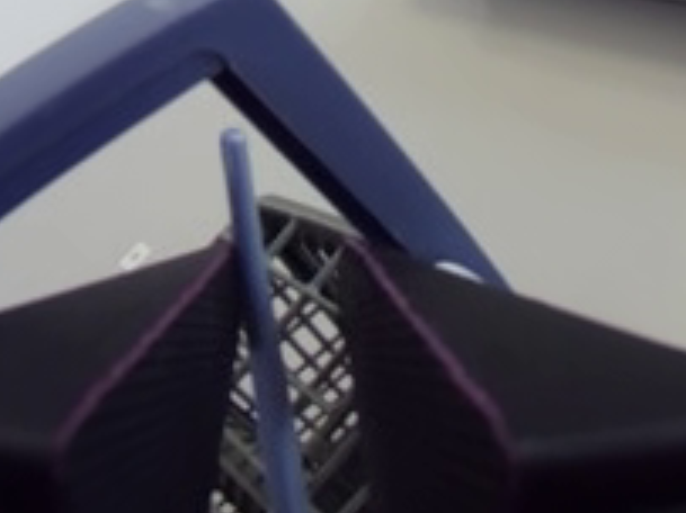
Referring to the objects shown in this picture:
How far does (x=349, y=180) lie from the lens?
0.109 m

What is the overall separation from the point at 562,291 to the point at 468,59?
0.162 metres

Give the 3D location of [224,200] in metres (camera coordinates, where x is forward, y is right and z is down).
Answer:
(0.415, -0.064, -0.030)

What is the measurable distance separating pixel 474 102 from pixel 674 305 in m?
0.159

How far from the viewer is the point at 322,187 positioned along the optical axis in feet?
0.364

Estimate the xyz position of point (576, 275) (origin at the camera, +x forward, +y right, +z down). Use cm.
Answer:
(28.7, 8.9, 1.0)

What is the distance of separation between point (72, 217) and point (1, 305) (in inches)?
2.92

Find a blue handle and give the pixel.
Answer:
(255, 342)

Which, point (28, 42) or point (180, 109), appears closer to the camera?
point (180, 109)

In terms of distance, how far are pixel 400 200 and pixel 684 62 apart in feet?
0.861

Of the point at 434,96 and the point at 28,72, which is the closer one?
the point at 28,72

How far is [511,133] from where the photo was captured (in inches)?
13.68

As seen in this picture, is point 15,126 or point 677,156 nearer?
point 15,126

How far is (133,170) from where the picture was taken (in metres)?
0.474

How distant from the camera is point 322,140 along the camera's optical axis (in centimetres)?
10.3

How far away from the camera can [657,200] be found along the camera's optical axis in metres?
0.288

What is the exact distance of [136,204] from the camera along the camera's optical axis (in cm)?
45.1

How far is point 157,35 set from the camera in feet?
0.270
